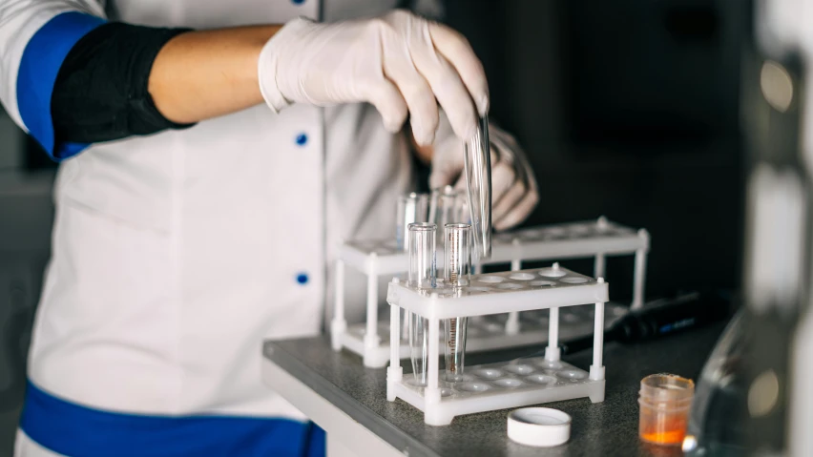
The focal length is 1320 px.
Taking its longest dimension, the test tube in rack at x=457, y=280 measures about 5.2 inches.
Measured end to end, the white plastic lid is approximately 1.8 inches.
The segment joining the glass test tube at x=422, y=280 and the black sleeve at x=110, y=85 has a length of 14.0 inches.
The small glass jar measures 1.5 inches across.
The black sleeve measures 5.0 inches across.
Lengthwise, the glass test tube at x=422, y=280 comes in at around 5.3 inches.
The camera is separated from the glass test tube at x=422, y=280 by 43.3 inches.
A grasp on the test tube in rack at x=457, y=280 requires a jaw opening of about 0.6 inches.
